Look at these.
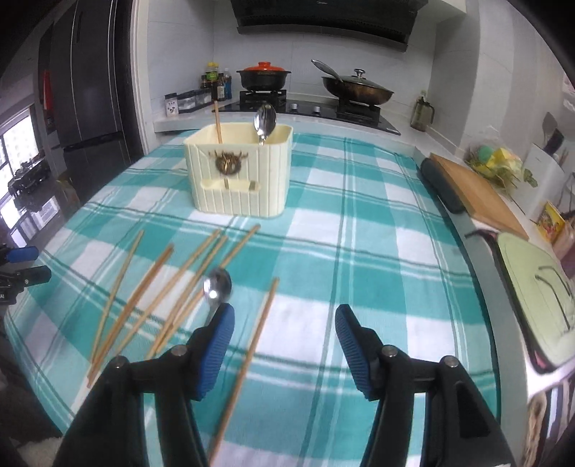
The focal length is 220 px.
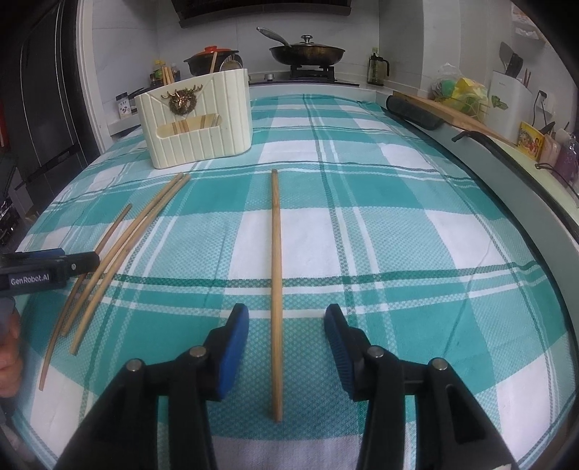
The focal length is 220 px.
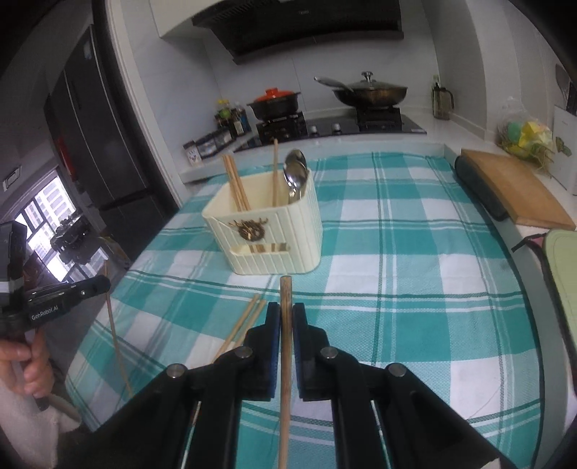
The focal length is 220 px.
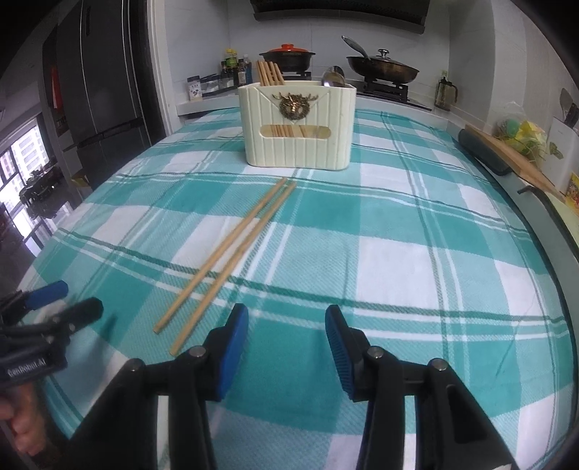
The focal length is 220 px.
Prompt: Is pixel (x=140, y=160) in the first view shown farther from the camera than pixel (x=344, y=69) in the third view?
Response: no

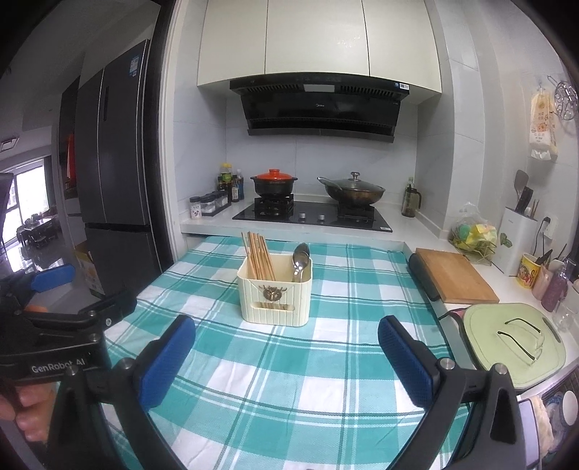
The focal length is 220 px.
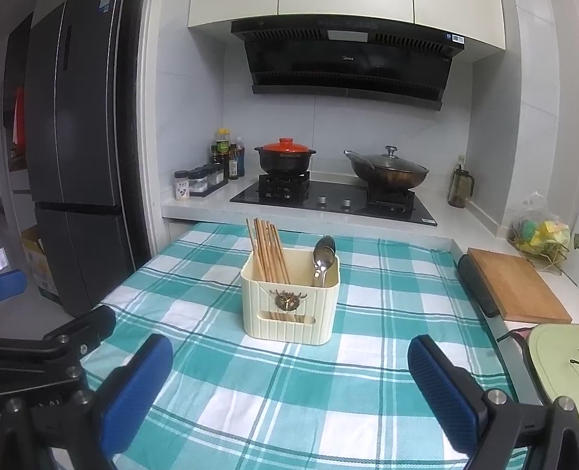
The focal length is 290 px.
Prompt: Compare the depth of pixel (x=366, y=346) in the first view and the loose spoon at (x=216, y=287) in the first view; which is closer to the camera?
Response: pixel (x=366, y=346) in the first view

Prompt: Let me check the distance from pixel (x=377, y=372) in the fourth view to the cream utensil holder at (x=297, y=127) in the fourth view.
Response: 0.288 meters

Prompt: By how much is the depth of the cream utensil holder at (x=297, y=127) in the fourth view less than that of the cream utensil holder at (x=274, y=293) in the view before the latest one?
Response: 0.191 meters

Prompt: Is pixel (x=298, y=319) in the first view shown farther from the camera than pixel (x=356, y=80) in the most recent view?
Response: no

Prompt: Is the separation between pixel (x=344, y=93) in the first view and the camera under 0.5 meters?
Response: no

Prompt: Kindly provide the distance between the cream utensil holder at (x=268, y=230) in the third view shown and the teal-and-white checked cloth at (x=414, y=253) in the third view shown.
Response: 0.233 meters

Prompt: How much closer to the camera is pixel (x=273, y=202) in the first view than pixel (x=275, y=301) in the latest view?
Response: 0.116 meters

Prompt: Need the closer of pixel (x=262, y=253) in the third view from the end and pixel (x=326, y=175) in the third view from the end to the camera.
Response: pixel (x=262, y=253) in the third view from the end

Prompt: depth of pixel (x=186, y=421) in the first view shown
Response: 0.043 meters

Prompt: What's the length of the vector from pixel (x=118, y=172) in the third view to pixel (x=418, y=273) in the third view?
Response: 1.298 meters

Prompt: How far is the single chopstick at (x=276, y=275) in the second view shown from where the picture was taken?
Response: 0.144 meters

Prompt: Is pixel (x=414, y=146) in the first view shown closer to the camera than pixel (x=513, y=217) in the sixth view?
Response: yes

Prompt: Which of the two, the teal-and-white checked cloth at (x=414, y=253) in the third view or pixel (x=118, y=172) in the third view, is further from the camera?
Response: pixel (x=118, y=172) in the third view

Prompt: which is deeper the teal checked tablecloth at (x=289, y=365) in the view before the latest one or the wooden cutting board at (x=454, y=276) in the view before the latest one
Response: the wooden cutting board

